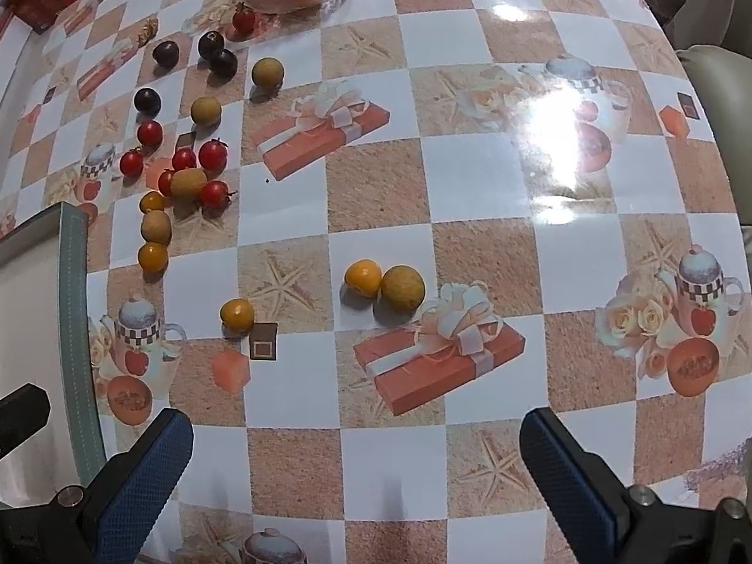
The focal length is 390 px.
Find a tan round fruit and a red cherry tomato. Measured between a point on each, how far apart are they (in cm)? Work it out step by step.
Tan round fruit: pixel (401, 284), depth ≈ 22.0 cm
Red cherry tomato: pixel (214, 150), depth ≈ 26.1 cm
Gap across the image ≈ 16.6 cm
Depth gap = 26.1 - 22.0 = 4.1 cm
Distance = √(gap across the image² + depth gap²) = √(16.6² + 4.1²) = 17.1 cm
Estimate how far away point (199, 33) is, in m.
0.302
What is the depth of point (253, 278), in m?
0.261
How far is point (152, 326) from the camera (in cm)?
27.5
